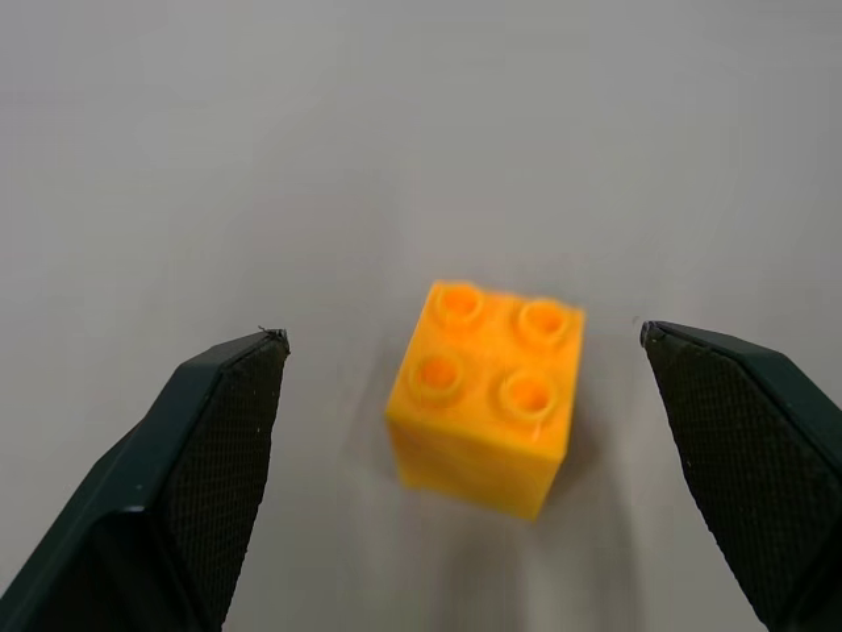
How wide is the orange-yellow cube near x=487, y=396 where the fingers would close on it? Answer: ~3.5 centimetres
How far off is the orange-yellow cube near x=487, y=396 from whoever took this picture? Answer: ~10.3 centimetres
